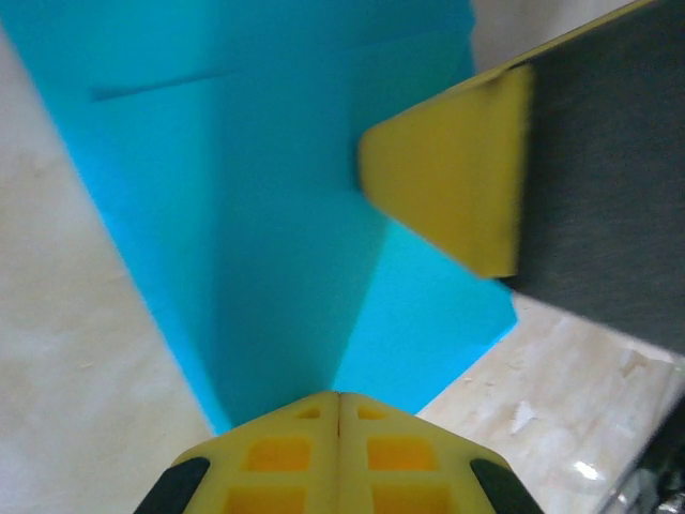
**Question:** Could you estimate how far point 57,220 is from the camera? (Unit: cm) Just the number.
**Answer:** 6.4

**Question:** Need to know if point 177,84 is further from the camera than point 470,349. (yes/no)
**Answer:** no

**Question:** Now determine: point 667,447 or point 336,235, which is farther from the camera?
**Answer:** point 667,447

